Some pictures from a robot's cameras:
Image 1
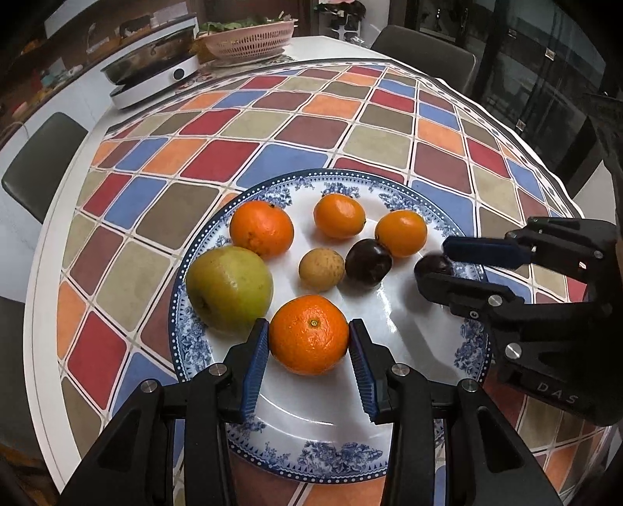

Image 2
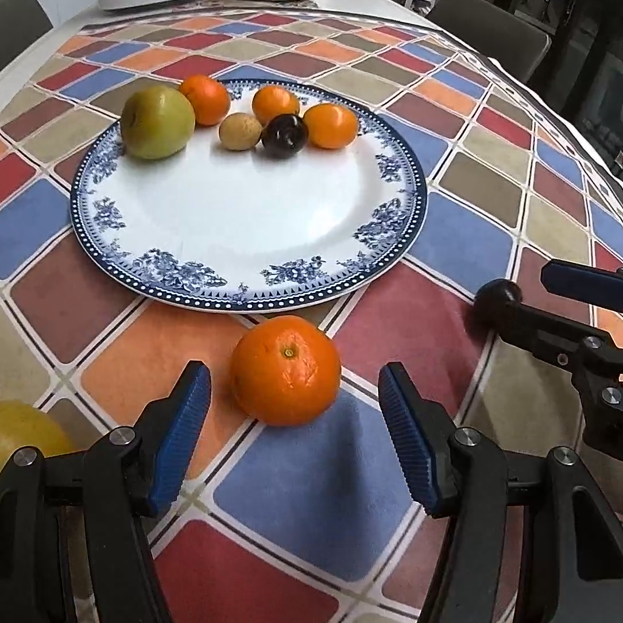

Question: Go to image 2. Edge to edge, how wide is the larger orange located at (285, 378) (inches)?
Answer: 1.5 inches

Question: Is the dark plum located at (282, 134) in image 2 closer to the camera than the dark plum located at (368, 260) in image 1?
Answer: no

